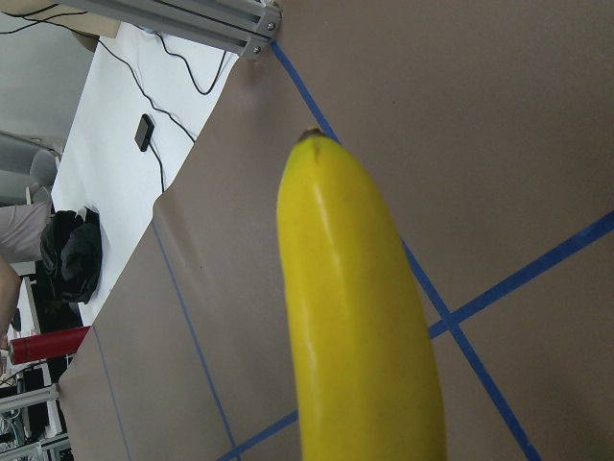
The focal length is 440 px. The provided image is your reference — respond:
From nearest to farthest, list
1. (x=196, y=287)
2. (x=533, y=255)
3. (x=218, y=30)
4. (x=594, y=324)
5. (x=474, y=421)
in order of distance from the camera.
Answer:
(x=594, y=324) → (x=533, y=255) → (x=474, y=421) → (x=218, y=30) → (x=196, y=287)

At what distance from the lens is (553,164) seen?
1.025 ft

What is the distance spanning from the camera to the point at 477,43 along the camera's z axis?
1.139 ft

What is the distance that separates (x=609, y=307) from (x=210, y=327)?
1.649 feet

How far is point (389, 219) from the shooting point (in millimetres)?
142

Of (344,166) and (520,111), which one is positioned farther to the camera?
(520,111)

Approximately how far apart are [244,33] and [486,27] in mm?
268

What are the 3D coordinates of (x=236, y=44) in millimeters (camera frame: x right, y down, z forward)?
(-81, -211, 507)

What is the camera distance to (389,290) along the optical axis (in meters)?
0.12

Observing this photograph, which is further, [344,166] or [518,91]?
[518,91]

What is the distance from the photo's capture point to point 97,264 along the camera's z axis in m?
1.24

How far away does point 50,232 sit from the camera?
4.111 feet

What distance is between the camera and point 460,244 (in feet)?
1.20

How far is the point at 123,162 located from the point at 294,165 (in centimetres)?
108.0

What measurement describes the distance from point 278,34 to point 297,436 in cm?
47.0

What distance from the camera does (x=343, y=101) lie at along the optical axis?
0.45 metres

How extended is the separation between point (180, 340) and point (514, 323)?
53.6 centimetres

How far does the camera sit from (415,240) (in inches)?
15.55

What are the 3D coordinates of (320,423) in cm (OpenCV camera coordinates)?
(0.4, 5.1, 11.6)

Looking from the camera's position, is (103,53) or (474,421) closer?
(474,421)

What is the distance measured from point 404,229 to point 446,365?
123 mm

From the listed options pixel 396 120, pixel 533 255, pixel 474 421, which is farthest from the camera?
pixel 396 120

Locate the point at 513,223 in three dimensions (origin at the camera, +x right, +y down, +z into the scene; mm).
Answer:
(156, -4, 334)
